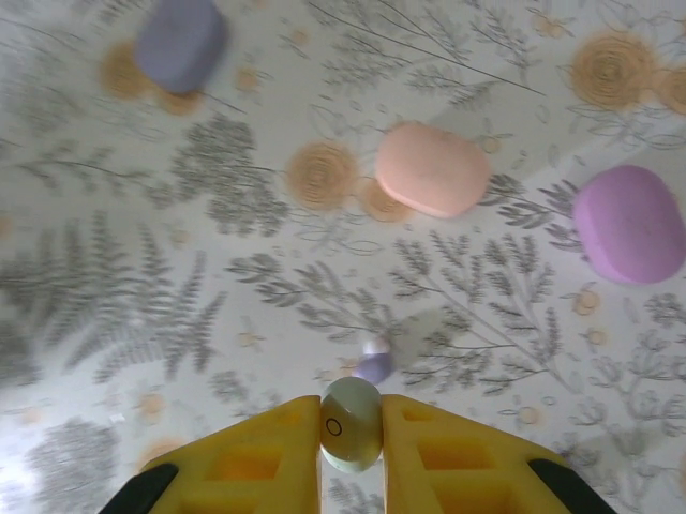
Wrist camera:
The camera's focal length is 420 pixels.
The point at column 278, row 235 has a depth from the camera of 0.245 metres.
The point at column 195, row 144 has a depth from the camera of 0.257 metres.
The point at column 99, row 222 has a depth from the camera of 0.260 metres.
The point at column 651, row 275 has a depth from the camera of 0.196 metres.
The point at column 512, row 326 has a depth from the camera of 0.225 metres.
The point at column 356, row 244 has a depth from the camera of 0.239 metres.
